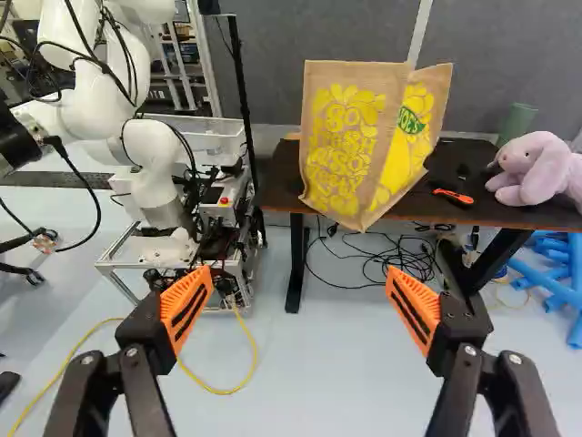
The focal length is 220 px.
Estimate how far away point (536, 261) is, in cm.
122.5
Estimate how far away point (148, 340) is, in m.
0.11
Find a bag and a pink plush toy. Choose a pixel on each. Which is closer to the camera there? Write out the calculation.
Bag: pixel (373, 116), depth: about 42.0 cm
Pink plush toy: pixel (542, 168), depth: about 52.0 cm
Comparison: 42.0 < 52.0
Closer to the camera: bag
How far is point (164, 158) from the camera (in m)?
0.58
